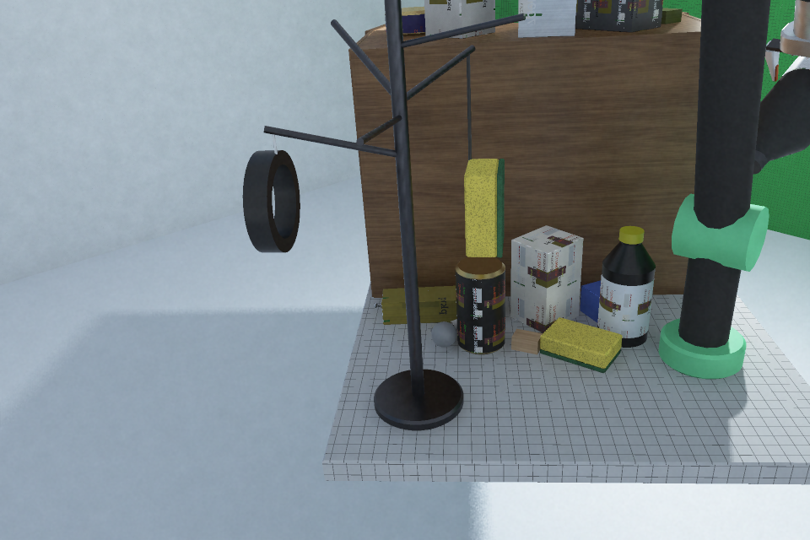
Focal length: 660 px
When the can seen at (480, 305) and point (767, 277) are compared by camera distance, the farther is point (767, 277).
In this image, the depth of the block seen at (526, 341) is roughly 88.6 centimeters.
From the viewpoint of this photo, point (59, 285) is 338.1 centimeters away.
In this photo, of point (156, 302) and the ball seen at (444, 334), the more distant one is point (156, 302).
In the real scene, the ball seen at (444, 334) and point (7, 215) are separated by 323.9 centimeters, point to point.
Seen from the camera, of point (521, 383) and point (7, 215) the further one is point (7, 215).
